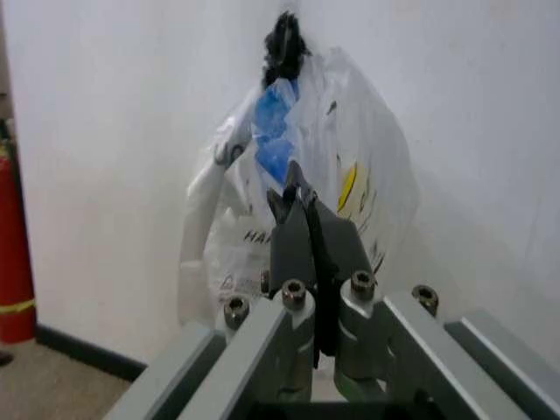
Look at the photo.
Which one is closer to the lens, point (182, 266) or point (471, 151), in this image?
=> point (471, 151)
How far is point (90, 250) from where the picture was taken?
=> 72.7 cm
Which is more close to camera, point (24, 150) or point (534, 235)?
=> point (534, 235)
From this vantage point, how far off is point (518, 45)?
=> 39.1 cm
